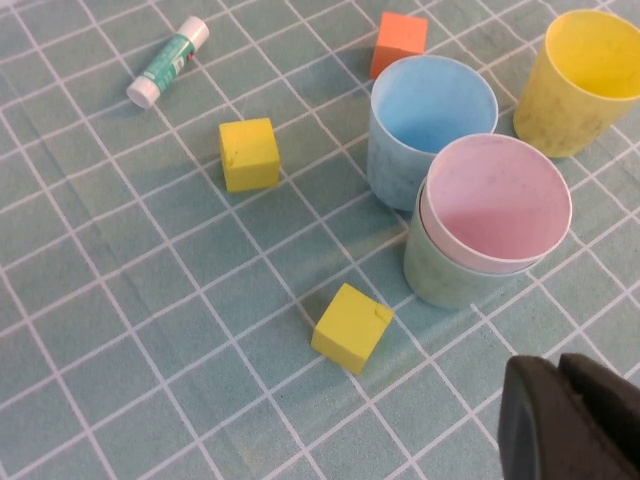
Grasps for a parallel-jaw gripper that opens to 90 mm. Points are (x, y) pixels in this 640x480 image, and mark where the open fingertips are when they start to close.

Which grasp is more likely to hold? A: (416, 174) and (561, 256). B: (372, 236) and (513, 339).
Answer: A

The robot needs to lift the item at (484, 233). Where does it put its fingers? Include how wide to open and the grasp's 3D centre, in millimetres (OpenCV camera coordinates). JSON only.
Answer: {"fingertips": [[416, 175], [558, 261]], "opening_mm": 90, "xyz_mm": [91, -16, 338]}

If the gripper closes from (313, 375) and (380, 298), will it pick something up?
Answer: No

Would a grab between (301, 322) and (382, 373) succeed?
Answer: Yes

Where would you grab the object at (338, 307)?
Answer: [[309, 311], [389, 360]]

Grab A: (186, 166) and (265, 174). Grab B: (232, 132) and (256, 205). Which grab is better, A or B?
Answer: B

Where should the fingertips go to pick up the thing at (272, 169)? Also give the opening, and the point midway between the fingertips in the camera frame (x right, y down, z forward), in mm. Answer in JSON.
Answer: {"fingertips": [[208, 172], [289, 160]], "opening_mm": 57, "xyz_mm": [-50, -55, 425]}

